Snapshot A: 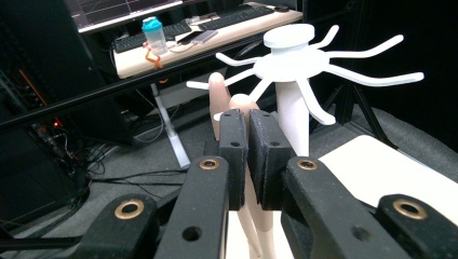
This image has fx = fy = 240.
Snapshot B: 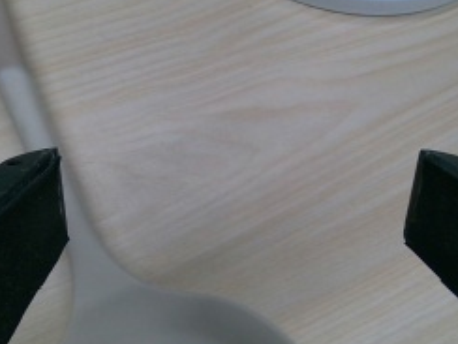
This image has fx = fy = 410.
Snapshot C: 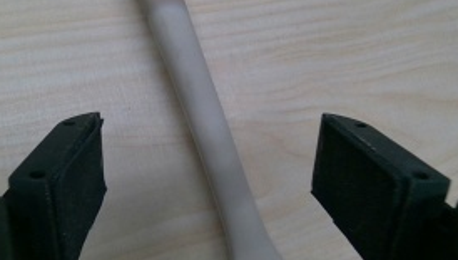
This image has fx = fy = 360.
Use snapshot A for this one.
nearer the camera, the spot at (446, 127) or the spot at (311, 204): spot at (311, 204)
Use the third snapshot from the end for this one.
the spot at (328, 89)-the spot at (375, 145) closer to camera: spot at (375, 145)
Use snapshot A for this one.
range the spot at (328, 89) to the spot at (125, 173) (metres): 1.48
